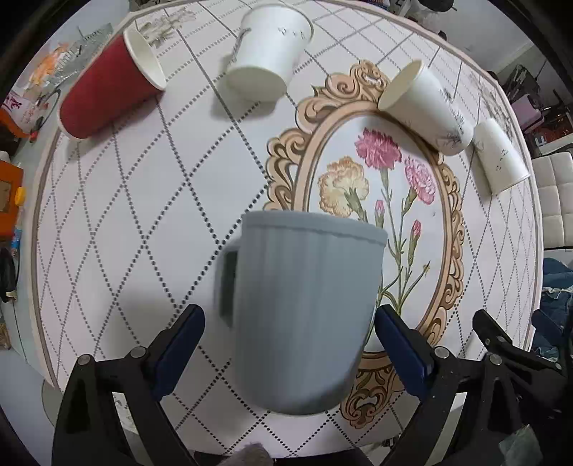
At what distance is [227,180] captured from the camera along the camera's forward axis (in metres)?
0.163

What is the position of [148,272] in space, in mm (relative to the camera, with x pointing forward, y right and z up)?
(152, -113, -24)

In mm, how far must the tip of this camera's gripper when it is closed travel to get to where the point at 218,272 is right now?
60

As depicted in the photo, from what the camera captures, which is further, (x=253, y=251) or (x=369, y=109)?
(x=369, y=109)

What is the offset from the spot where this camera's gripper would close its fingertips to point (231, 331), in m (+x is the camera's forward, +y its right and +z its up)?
(0.026, -0.043, -0.033)

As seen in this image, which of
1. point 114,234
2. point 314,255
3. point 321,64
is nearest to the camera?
point 314,255

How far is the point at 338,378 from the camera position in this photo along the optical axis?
0.290 ft

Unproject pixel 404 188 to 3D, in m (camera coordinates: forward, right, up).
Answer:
(0.178, 0.107, 0.051)

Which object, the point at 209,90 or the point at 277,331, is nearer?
the point at 277,331

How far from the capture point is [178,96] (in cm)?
16.2

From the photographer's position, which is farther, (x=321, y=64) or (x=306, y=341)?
(x=321, y=64)

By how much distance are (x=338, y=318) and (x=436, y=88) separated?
19.9cm

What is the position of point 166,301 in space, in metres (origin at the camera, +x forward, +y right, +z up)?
(0.152, -0.097, -0.046)

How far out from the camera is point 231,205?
0.532ft

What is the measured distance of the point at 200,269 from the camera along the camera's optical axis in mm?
157

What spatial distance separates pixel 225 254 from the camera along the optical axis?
160 mm

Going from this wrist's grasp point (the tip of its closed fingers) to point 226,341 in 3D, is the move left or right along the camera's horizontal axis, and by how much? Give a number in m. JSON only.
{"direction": "left", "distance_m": 0.048}

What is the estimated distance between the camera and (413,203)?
0.179 metres

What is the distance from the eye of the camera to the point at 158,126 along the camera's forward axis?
0.520 feet

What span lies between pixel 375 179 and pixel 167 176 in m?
0.177

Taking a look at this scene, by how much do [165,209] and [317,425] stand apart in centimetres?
23.8

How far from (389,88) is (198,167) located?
0.202 meters

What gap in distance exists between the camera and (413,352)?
70 mm

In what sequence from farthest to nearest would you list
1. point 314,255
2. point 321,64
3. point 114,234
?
1. point 321,64
2. point 114,234
3. point 314,255

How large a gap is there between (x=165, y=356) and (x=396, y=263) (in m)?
0.178

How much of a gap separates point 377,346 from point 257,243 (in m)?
0.149

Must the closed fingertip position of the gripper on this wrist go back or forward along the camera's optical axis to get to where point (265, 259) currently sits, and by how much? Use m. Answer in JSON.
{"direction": "back", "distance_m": 0.042}
